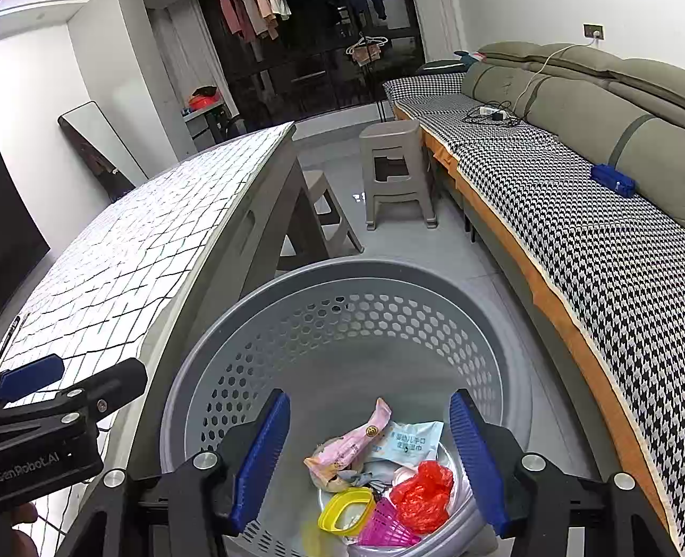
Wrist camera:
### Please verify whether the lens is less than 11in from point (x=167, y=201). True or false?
false

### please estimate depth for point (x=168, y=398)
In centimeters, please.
22.5cm

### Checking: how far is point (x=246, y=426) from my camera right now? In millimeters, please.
89mm

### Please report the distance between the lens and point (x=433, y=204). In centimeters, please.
176.6cm

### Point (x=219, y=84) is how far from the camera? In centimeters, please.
308.0cm

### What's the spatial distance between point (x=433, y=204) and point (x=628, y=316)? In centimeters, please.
142.6cm

